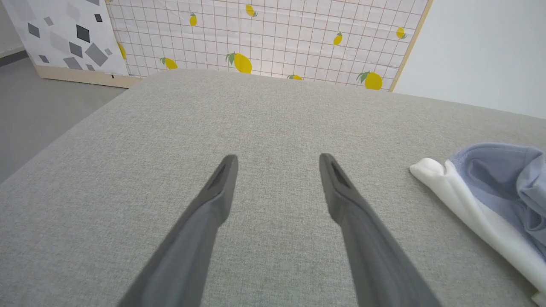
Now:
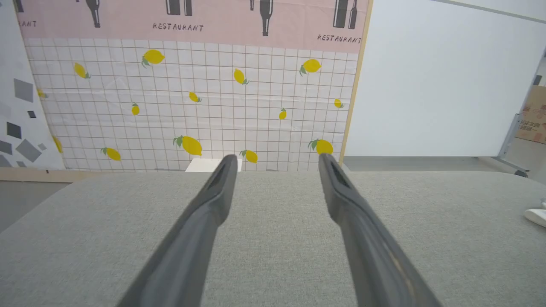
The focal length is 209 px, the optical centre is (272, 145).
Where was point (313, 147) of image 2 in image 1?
[361, 80]
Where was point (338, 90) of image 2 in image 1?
[404, 17]
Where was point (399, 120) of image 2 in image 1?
[460, 64]
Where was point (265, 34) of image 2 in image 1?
out of view
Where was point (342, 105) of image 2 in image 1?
[404, 35]
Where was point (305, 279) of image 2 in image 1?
[370, 147]
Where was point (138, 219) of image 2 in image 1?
[229, 96]
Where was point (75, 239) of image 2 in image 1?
[184, 102]
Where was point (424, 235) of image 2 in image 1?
[473, 142]
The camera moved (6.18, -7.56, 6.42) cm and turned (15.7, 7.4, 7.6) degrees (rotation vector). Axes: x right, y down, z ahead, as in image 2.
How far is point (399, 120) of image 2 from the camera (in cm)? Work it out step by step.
In image 1: (460, 64)
Lens distortion: too large to triangulate
Depth ≈ 109.8 cm
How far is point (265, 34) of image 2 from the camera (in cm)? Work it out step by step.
In image 1: out of view, so can't triangulate
Depth ≈ 75.2 cm
